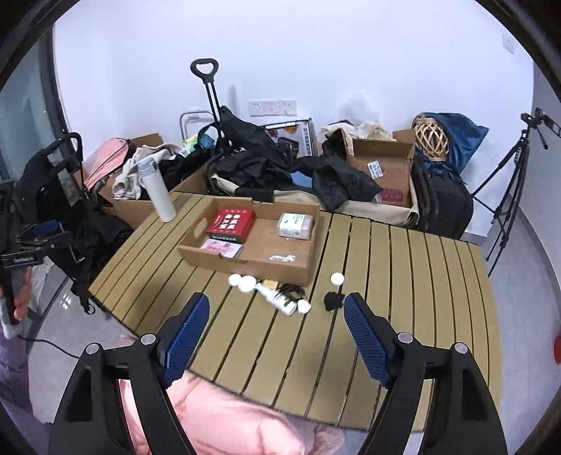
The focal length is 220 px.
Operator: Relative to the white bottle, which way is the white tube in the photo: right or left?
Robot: right
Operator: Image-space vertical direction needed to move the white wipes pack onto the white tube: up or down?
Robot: down
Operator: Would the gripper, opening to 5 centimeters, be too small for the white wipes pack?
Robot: yes
